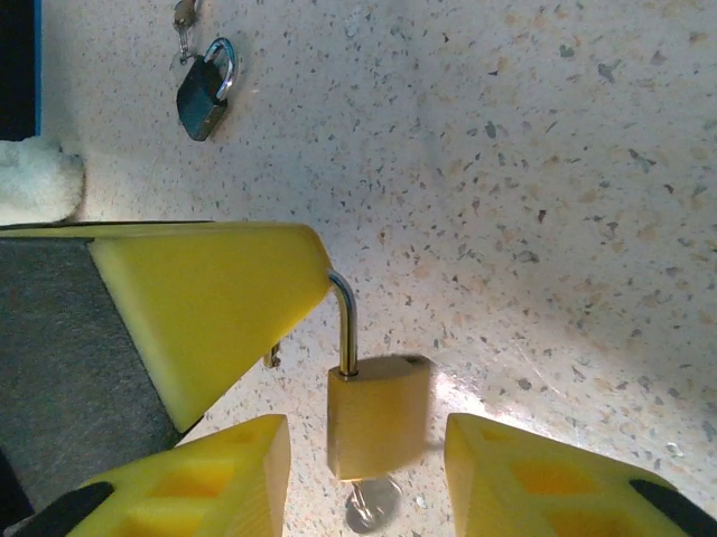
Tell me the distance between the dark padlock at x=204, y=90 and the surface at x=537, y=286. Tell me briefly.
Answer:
Close to 18 cm.
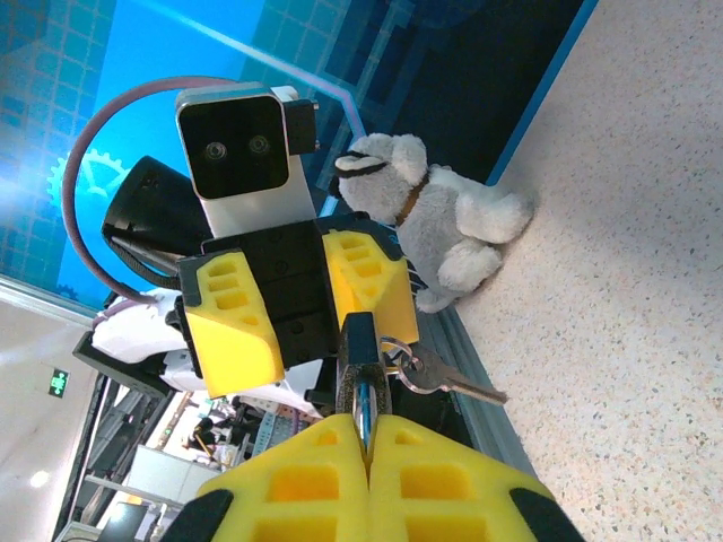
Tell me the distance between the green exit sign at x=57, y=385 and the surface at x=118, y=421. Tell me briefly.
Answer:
Close to 120 cm.
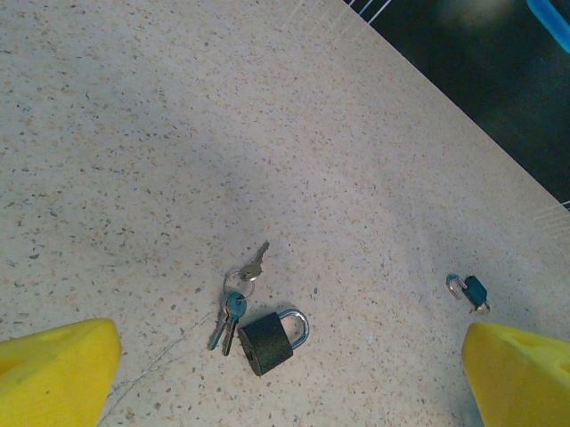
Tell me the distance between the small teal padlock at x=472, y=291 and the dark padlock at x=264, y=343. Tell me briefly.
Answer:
Close to 26 cm.
